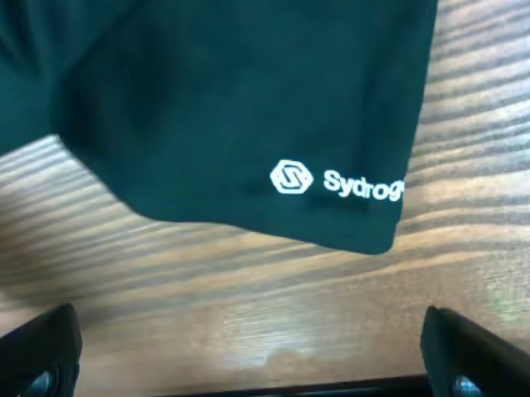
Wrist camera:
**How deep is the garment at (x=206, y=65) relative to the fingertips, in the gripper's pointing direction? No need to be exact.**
Still 5 inches.

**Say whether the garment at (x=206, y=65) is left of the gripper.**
Yep.

